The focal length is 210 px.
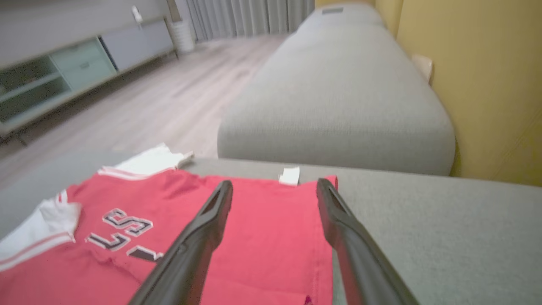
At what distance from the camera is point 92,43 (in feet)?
5.682

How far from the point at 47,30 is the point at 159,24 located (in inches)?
42.06

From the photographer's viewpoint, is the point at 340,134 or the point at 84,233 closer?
the point at 84,233

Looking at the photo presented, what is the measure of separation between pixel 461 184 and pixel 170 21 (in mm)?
3499

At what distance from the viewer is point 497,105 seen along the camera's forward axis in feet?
1.124

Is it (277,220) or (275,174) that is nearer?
(277,220)

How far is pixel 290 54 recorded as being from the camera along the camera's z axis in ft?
2.668

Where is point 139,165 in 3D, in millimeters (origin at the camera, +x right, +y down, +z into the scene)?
(-243, -6, 381)

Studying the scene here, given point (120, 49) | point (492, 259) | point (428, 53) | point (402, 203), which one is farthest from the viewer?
point (120, 49)

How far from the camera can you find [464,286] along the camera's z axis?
168 millimetres

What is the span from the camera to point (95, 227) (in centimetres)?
25.6

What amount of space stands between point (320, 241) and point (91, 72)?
242.5cm

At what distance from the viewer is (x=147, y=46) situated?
225.9 centimetres

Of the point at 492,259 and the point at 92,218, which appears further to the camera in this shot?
the point at 92,218

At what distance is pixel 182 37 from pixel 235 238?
340.5 cm

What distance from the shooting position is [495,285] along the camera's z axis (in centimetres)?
16.5

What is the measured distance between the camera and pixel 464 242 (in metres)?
0.198

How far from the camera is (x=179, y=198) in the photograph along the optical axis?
28.4 centimetres

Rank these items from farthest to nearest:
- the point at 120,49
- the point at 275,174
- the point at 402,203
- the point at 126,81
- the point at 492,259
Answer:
the point at 126,81, the point at 120,49, the point at 275,174, the point at 402,203, the point at 492,259

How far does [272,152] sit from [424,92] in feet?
1.304

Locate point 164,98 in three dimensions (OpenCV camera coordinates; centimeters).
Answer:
(-87.0, -57.0, 168.1)

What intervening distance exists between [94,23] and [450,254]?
9.986ft

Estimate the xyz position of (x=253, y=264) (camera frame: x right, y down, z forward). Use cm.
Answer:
(-1.8, 9.2, 20.0)
